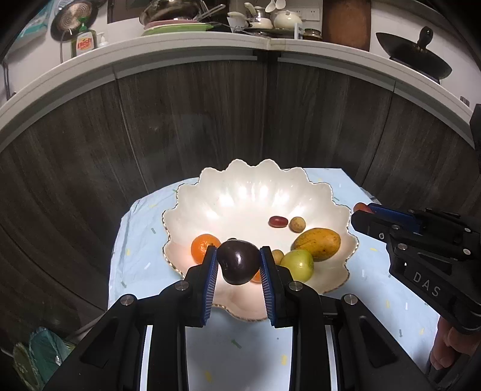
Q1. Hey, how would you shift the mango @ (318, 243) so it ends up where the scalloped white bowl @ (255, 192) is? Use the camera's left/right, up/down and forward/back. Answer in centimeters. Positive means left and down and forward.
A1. (7.9, -7.6, 11.0)

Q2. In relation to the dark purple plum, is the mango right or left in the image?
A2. right

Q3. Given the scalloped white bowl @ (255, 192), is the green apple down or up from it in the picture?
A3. down

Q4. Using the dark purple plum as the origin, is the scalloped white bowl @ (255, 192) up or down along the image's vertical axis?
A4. up

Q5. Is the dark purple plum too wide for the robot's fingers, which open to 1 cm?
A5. Yes.

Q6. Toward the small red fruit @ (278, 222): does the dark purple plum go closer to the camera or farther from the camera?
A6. farther

